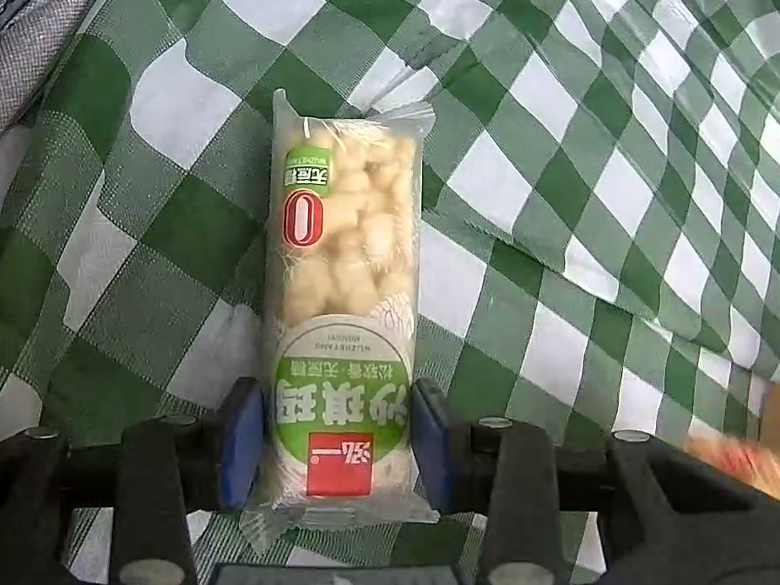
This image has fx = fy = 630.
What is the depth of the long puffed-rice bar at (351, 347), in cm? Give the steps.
Real size ≈ 10.7 cm
Edge pixels: (337, 529), (369, 117)
Size in the image = √((369 - 337)² + (529 - 117)²) = 413 px
Distance from the camera = focal length · real size / size in the image = 630 · 10.7 / 413 = 16.3 cm
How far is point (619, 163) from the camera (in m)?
0.282
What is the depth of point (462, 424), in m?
0.110
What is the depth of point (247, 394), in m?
0.128
